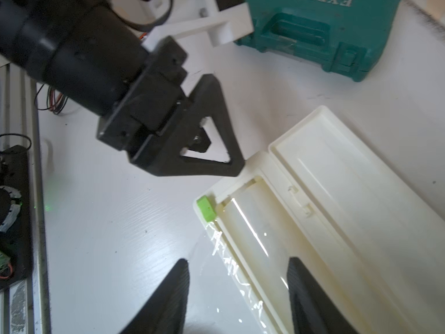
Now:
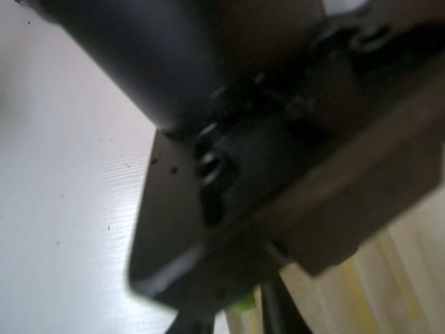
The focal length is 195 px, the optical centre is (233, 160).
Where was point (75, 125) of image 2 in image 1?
[105, 181]
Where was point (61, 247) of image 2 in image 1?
[116, 257]
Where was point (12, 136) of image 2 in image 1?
[69, 202]
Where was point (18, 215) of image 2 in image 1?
[85, 248]
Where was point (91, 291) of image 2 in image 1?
[142, 276]
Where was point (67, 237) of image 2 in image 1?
[118, 250]
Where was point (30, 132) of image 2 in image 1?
[79, 196]
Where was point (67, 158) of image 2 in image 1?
[106, 202]
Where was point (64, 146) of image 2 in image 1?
[102, 196]
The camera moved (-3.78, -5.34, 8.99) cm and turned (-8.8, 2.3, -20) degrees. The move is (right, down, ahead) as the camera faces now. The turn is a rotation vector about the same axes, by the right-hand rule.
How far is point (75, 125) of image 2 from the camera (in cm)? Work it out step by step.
Match in image 1: (105, 181)
Lens distortion: small
Corrected for the turn = (105, 181) rotated by (8.8, -2.3, 20) degrees = (98, 103)
Disparity in x = 98 - 75 = 23 px
Pixels from centre = 98 - 233 = -135 px
Depth = (focal length * move right - pixels from centre * move ahead) / disparity = (195 * (-3.78) - (-135) * 8.99) / 23 = (-737.1 - (-1213.65)) / 23 = 476.55 / 23 = 20.7 cm
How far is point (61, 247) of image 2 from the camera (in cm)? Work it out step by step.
Match in image 1: (116, 257)
Lens distortion: small, but non-square pixels can throw off triangulation
Depth by eye ~ 17.2 cm
